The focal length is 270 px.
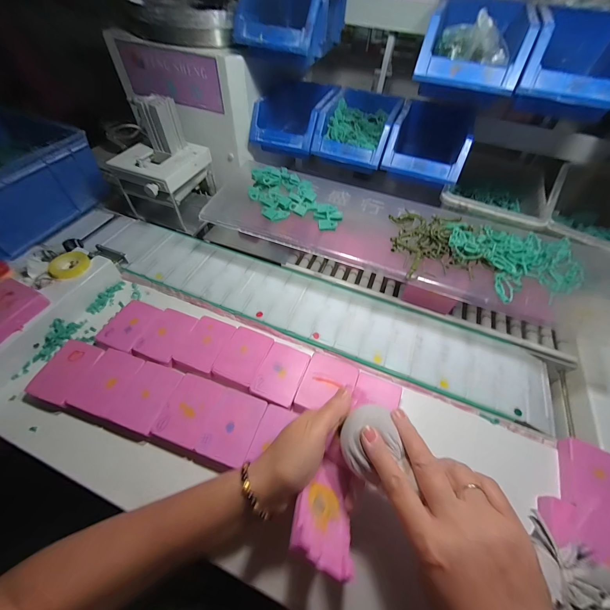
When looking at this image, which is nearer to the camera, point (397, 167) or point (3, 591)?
point (3, 591)

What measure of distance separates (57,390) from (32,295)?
0.135m

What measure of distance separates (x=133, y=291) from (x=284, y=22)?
0.555m

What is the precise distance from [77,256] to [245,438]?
0.385 m

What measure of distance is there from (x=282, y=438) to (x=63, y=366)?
1.028ft

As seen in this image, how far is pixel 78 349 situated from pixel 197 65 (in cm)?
47.9

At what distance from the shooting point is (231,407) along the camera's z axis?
13.21 inches

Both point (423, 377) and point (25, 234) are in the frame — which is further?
point (25, 234)

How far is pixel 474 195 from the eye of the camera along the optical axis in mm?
567

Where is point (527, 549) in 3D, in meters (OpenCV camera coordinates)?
(0.146, 0.161, 0.180)

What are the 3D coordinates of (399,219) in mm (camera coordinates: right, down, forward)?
(146, -131, 422)

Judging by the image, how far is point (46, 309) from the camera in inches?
14.81

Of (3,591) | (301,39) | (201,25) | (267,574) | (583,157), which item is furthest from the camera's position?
(583,157)

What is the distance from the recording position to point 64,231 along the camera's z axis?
55.0cm

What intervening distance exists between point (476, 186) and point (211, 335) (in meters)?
0.591

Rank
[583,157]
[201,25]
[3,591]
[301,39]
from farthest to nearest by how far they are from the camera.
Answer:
[583,157], [201,25], [301,39], [3,591]

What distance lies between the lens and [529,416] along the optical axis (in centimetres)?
36.2

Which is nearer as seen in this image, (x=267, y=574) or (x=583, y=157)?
(x=267, y=574)

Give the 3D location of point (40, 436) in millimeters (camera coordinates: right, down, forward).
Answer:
(-332, 164, 343)

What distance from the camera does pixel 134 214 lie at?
1.883ft

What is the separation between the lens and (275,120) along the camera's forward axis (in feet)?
1.932

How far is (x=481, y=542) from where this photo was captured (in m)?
0.181

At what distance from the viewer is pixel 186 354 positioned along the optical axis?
0.378m
